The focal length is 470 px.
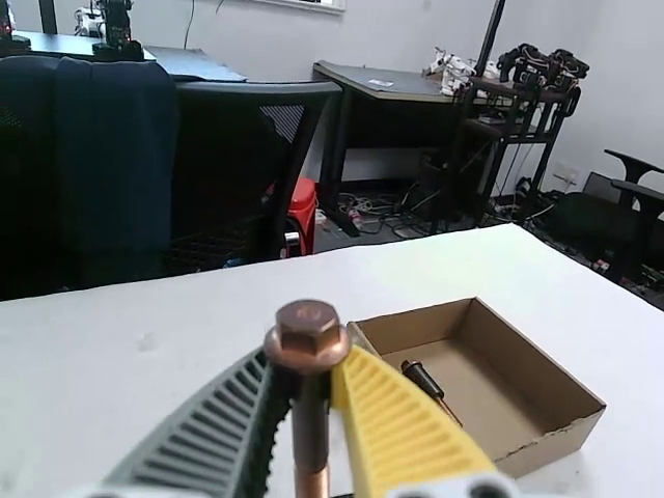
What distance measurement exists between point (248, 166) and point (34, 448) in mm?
598

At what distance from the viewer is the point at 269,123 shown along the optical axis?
2.770 ft

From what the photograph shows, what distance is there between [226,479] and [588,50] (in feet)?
10.10

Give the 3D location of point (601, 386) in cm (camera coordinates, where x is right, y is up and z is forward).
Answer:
(30.9, -15.5, 54.4)

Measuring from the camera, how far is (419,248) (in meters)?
0.79

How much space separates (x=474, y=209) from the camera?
2.50m

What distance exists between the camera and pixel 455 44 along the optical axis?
283.5 cm

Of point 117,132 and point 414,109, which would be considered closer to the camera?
point 117,132

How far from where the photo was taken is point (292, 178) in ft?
3.16

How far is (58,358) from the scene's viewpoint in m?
0.48

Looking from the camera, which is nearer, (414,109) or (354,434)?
(354,434)

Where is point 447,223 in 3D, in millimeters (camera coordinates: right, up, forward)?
(622, 159, 2552)

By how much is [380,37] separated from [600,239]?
5.199 feet

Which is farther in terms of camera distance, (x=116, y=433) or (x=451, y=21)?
(x=451, y=21)

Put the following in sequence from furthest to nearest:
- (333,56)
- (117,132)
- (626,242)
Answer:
1. (333,56)
2. (626,242)
3. (117,132)

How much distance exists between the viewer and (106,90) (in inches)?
24.44

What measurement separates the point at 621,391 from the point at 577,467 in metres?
0.15

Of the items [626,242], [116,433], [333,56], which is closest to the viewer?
[116,433]

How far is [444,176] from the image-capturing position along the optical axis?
249.0 cm

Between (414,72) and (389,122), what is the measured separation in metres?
0.41

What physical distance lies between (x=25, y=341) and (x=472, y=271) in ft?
1.98

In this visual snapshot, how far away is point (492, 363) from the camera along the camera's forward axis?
55.5 cm

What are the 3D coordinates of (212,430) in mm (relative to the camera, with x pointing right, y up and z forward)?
(-23, -34, 90)
